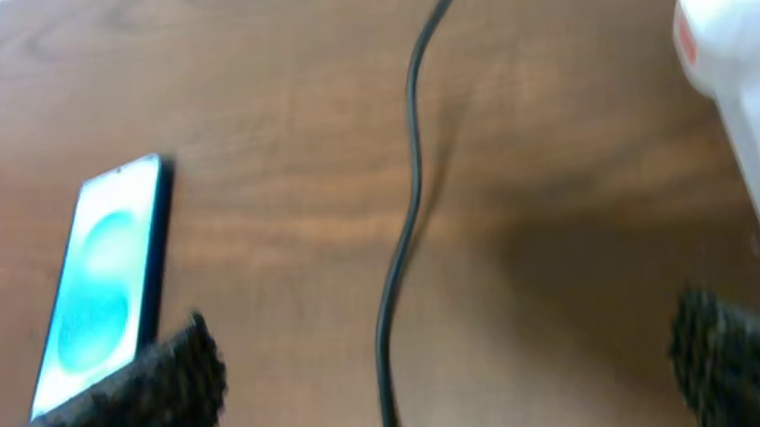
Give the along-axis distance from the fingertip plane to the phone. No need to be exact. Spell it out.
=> twelve centimetres
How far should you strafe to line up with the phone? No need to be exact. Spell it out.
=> eighteen centimetres left
